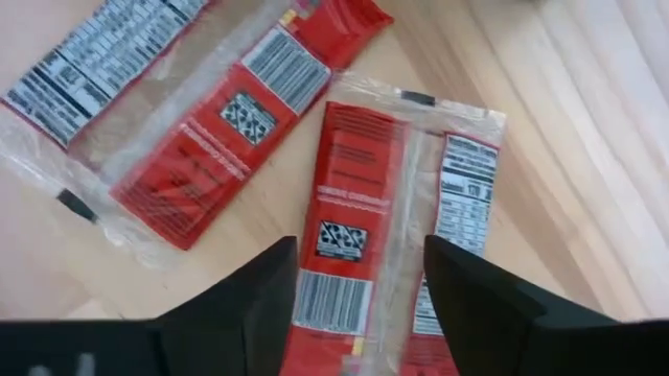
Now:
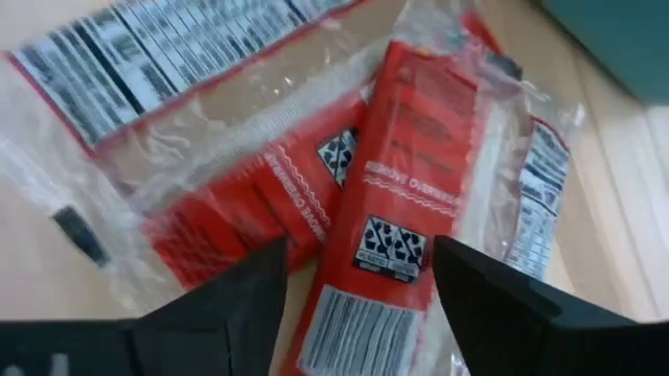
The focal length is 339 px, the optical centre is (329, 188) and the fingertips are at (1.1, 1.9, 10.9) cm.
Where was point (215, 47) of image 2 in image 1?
[129, 58]
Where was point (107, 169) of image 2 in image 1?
[79, 159]
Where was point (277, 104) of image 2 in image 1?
[182, 87]
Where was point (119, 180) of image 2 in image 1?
[88, 164]
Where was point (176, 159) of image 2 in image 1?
[120, 143]
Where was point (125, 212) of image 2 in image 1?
[99, 185]
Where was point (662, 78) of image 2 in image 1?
out of view
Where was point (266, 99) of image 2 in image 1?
[173, 86]
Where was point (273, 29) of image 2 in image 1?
[166, 33]
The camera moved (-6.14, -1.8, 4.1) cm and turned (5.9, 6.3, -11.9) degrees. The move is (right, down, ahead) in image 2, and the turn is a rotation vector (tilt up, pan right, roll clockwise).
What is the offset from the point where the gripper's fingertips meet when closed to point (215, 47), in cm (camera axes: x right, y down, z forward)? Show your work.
In image 1: (129, 58)
Lens distortion: small
Without the rotation = (129, 58) rotated by (-5.9, -6.3, 11.9) degrees = (114, 46)
Shift in x = 114 − 215 = -101 px
Pixels from centre = 114 − 329 = -215 px
Depth = (focal length × move right − pixels from centre × move ahead) / shift = (339 × (-6.14) − (-215) × 4.1) / (-101) = (-2081.46 − (-881.5)) / (-101) = -1199.96 / (-101) = 11.9 cm
Right of the camera = (x − centre x) × depth / focal length = (215 − 329) × 11.9 / 339 = -4.0 cm
Down from the camera = (y − centre y) × depth / focal length = (47 − 188) × 11.9 / 339 = -4.9 cm
From the fingertips = (right, down, depth) − fingertips = (-4.0, -4.9, 11.9) − (1.1, 1.9, 10.9) = (-5.1, -6.8, 1.0) cm
Between the fingers? no
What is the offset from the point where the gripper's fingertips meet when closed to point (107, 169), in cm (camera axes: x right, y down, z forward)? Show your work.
In image 1: (79, 159)
Lens distortion: small
Without the rotation = (79, 159) rotated by (-5.9, -6.3, 11.9) degrees = (29, 134)
Shift in x = 29 − 107 = -78 px
Pixels from centre = 29 − 329 = -300 px
Depth = (focal length × move right − pixels from centre × move ahead) / shift = (339 × (-6.14) − (-300) × 4.1) / (-78) = (-2081.46 − (-1230)) / (-78) = -851.46 / (-78) = 10.9 cm
Right of the camera = (x − centre x) × depth / focal length = (107 − 329) × 10.9 / 339 = -7.1 cm
Down from the camera = (y − centre y) × depth / focal length = (169 − 188) × 10.9 / 339 = -0.6 cm
From the fingertips = (right, down, depth) − fingertips = (-7.1, -0.6, 10.9) − (1.1, 1.9, 10.9) = (-8.2, -2.5, 0.0) cm
Between the fingers? no
